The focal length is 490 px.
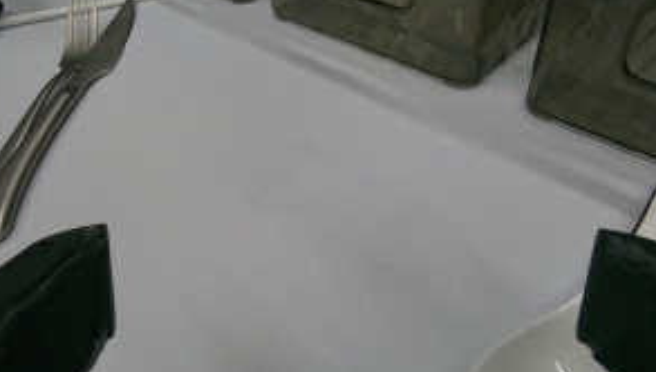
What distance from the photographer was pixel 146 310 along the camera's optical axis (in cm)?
17.4

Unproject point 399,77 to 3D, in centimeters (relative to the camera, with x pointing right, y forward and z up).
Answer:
(3.6, 25.6, 5.6)

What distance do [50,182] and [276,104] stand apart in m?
0.119

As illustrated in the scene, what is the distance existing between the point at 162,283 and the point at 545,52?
0.585 feet

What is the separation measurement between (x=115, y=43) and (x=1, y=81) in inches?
3.09

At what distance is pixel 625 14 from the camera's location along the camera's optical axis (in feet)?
0.578

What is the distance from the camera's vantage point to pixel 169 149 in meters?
0.238

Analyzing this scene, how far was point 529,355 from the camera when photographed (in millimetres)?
147

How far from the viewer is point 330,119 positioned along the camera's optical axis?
23.9 cm

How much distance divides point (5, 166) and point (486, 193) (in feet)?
0.754

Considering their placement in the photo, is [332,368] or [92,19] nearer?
[332,368]

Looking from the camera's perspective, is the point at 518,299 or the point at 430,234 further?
the point at 430,234

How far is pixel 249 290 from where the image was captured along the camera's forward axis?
17.5cm

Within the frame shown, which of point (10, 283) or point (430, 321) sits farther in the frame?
point (430, 321)

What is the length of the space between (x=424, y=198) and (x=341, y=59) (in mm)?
111

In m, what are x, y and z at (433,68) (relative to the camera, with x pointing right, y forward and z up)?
(0.052, 0.248, 0.058)

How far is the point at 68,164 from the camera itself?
0.784ft

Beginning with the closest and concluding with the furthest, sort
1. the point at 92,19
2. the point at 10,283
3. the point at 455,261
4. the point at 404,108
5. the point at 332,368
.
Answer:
1. the point at 10,283
2. the point at 332,368
3. the point at 455,261
4. the point at 404,108
5. the point at 92,19

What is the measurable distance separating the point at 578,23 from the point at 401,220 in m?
0.098

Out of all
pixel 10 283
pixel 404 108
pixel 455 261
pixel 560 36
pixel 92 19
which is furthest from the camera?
pixel 92 19

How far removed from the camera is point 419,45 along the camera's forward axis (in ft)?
0.810

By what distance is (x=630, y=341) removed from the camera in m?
0.080

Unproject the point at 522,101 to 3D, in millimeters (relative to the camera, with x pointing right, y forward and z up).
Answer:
(89, 231, 38)
